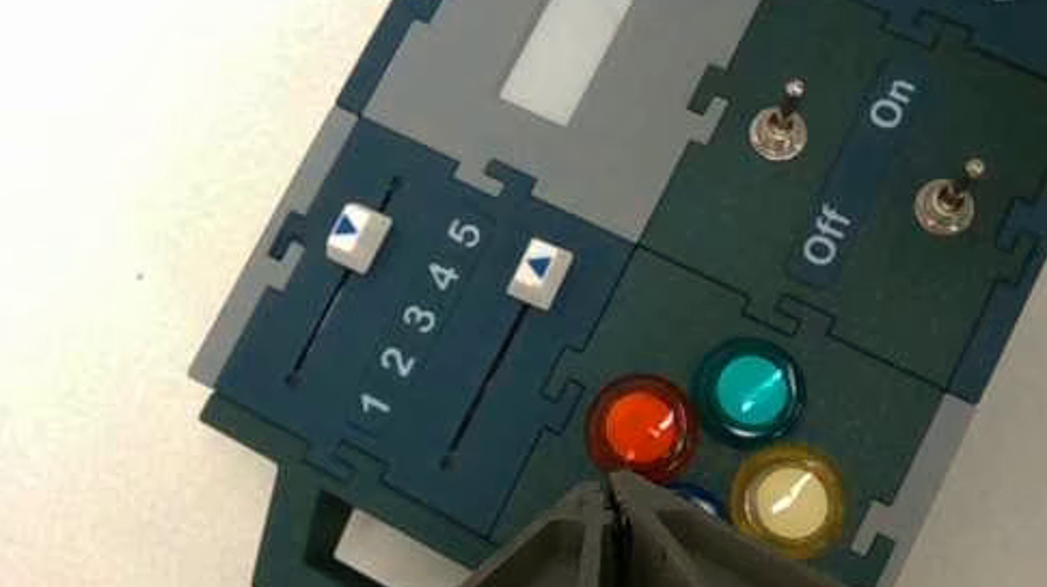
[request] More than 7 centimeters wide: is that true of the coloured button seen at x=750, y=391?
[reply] No.
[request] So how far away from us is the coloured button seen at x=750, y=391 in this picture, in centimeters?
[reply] The coloured button seen at x=750, y=391 sits about 26.7 centimeters away.
